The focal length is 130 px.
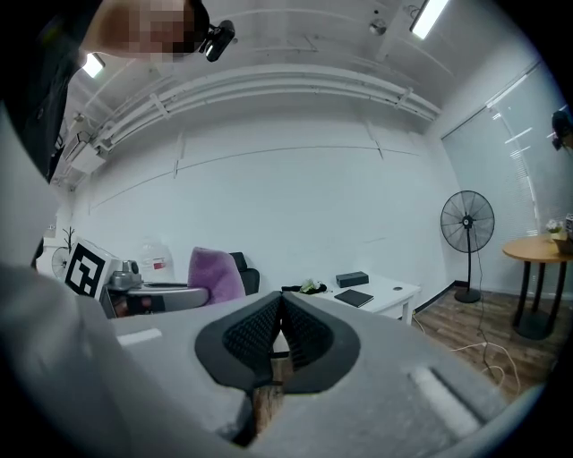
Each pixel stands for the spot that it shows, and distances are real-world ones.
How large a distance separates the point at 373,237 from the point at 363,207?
32.0 centimetres

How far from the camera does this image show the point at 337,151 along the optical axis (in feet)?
4.232

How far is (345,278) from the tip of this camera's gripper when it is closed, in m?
1.064

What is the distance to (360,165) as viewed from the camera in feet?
4.219

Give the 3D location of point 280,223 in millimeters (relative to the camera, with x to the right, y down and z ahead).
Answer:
(-37, -32, 1213)

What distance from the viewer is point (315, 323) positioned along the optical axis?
0.067 metres

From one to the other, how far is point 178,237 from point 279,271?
106.9 cm

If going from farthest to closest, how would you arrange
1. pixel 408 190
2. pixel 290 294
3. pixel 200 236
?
pixel 408 190
pixel 200 236
pixel 290 294

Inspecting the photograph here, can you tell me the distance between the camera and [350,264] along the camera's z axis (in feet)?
3.919

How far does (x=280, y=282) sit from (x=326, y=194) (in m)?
0.918

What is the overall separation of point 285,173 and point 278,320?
4.231 ft

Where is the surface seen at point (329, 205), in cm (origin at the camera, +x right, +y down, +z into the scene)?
(42.7, -20.3, 123.8)

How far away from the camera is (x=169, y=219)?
1.178 metres

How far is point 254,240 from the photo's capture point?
1.192 metres

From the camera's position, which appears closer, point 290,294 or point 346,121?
point 290,294

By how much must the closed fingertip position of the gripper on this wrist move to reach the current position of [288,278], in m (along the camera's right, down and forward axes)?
(0.042, 0.412, 1.057)

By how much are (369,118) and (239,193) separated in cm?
197.7

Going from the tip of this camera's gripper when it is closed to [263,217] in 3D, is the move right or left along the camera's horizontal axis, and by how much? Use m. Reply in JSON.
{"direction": "left", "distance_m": 0.184}

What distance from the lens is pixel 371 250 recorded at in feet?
3.983

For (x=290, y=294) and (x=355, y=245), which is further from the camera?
(x=355, y=245)

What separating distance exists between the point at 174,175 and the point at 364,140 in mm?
2245

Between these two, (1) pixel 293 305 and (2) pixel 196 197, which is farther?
(2) pixel 196 197

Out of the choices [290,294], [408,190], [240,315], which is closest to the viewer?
[240,315]

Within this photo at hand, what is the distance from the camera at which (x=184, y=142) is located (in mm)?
1251

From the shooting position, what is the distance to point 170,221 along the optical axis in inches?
46.35

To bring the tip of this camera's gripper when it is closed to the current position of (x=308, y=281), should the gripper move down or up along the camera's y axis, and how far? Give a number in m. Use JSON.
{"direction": "down", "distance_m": 0.391}

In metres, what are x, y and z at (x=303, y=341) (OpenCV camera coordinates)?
(0.013, 0.076, 0.073)
